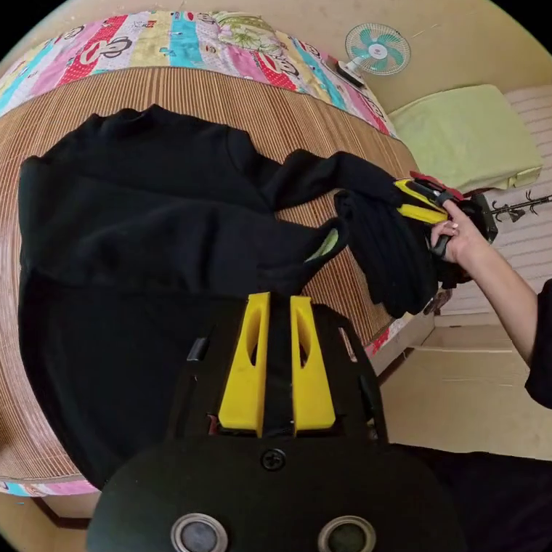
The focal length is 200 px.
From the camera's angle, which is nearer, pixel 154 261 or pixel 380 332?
pixel 154 261

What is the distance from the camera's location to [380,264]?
1.460 ft

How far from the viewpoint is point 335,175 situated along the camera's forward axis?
40.0cm

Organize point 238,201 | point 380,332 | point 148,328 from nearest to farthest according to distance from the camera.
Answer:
1. point 148,328
2. point 238,201
3. point 380,332

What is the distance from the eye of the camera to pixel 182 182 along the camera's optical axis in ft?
0.978

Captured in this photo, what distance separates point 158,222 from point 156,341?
6.37 inches

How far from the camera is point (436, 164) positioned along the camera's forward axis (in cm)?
136.0

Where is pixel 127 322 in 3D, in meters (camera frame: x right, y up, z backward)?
(-0.200, -0.057, -0.229)

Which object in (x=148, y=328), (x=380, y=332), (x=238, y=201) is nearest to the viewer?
(x=148, y=328)

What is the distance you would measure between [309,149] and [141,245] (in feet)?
1.518

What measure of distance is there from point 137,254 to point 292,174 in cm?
30.4

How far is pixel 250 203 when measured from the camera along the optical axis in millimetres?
350

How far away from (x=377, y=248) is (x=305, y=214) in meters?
0.186

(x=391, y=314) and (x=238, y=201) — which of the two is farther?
(x=391, y=314)

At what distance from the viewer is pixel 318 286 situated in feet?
1.321

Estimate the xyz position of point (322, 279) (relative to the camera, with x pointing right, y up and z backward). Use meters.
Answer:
(0.094, -0.006, -0.411)

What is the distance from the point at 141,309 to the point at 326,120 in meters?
0.754

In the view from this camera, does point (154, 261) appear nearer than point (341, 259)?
Yes

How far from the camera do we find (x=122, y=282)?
0.758 ft

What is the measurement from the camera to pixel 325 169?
38.8cm

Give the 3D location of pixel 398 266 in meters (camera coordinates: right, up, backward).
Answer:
(0.285, 0.029, -0.429)

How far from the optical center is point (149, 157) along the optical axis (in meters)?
0.274

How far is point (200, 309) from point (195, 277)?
0.044 m
